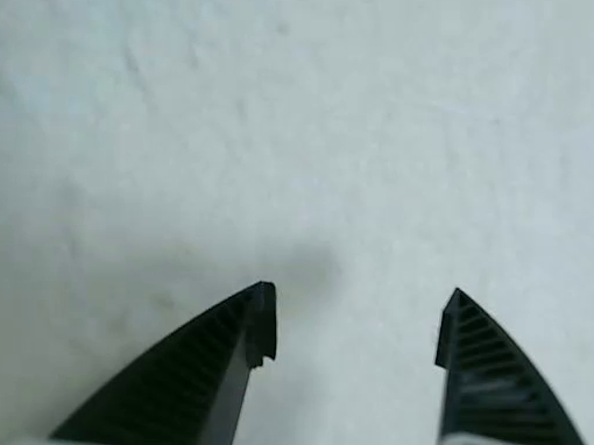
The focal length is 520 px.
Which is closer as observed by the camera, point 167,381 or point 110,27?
point 167,381

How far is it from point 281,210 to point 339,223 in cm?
1.8

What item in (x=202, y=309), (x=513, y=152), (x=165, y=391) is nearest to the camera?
(x=165, y=391)

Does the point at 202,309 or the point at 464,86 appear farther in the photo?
the point at 464,86

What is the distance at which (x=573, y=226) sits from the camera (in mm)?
175

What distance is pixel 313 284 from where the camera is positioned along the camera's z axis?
154mm

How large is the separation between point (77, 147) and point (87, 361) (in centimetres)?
5.9

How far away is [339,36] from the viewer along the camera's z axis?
174 mm

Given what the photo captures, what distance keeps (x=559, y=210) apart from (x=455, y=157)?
4.0cm

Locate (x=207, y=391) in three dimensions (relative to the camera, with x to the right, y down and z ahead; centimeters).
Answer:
(-1.6, 3.0, 9.4)

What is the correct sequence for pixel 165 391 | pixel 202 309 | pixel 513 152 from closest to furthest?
pixel 165 391 → pixel 202 309 → pixel 513 152

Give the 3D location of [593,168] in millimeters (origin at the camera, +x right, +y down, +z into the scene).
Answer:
(103, -19, 182)

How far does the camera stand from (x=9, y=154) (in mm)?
146

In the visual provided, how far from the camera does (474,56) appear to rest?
0.183m

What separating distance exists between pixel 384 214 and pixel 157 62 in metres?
0.083

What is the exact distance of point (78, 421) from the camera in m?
0.086

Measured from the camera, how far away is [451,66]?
0.591ft

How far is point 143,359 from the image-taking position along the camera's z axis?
0.331 ft

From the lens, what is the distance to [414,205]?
16.6 cm

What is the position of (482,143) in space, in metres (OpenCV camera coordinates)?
(0.062, -0.026, 0.176)

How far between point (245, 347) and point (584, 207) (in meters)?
0.130

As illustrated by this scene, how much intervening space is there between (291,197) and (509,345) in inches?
3.03

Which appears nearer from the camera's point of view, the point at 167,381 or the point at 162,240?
the point at 167,381
